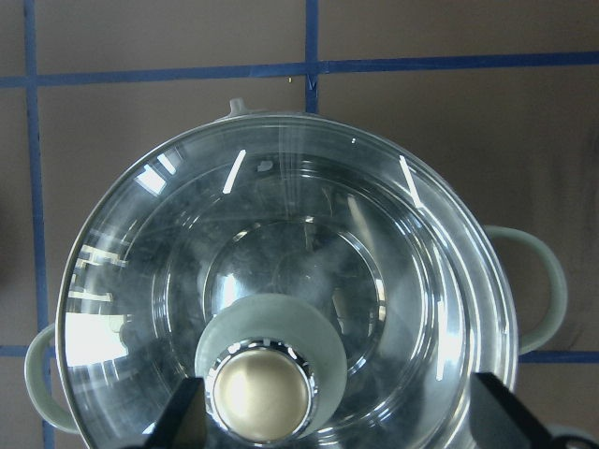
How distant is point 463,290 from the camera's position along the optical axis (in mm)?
234

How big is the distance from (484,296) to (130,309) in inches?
8.04

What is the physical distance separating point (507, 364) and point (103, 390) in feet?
0.724

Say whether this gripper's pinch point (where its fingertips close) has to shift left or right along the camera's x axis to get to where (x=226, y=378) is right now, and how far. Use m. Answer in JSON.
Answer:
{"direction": "left", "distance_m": 0.041}

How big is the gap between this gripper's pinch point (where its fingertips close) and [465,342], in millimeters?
109

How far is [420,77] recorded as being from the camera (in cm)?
34.6

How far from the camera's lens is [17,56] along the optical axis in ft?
1.222

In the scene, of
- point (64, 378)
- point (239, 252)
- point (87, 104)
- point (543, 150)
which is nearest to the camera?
point (64, 378)

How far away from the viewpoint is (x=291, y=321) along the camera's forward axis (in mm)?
187

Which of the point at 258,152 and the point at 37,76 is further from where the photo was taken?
the point at 37,76

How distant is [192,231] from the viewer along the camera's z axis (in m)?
0.286

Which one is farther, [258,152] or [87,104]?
[87,104]

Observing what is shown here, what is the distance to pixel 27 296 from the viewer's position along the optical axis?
0.382 metres

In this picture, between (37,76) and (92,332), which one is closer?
(92,332)

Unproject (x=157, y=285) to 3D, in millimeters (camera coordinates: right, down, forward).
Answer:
(-96, 42, 281)

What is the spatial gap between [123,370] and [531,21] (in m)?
0.386

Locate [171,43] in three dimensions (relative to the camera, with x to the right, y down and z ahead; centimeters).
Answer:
(-11.2, -14.9, 36.1)

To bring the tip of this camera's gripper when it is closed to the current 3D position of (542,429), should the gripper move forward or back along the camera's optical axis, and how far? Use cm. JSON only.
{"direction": "back", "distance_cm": 4.9}

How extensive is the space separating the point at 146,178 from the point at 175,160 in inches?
0.72

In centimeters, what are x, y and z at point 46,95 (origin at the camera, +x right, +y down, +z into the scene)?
(-22.4, -10.9, 37.2)

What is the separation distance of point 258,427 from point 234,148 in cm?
14.3

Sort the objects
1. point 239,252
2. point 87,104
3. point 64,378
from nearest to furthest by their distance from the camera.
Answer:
point 64,378 → point 239,252 → point 87,104

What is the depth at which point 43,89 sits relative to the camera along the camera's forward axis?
372 mm

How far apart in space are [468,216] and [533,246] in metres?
0.054

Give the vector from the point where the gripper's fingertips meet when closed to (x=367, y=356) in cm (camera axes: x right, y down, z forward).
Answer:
(3.3, 3.6, 14.6)

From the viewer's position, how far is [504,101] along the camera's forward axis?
0.342 m

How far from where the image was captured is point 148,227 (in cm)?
25.4
